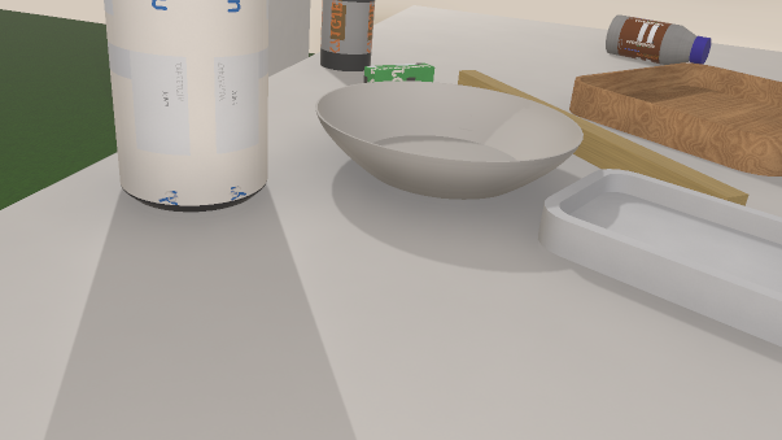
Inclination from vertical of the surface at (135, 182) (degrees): 0
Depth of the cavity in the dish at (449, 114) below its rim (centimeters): 2.8
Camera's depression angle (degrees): 26
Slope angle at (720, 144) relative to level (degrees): 90
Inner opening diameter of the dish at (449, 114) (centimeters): 14.3
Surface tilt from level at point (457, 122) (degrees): 43
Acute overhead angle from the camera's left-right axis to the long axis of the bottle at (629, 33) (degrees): 40
